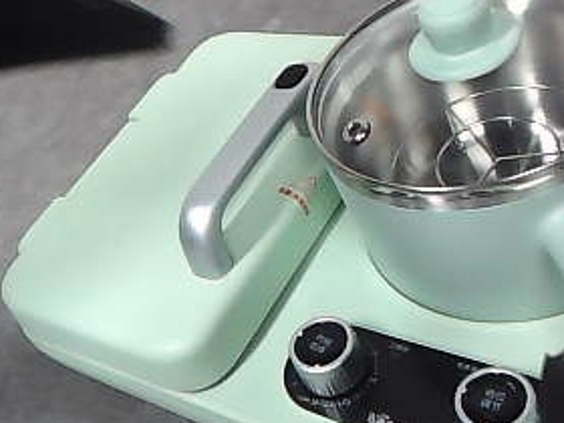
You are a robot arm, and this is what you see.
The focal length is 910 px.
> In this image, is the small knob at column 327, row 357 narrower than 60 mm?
yes
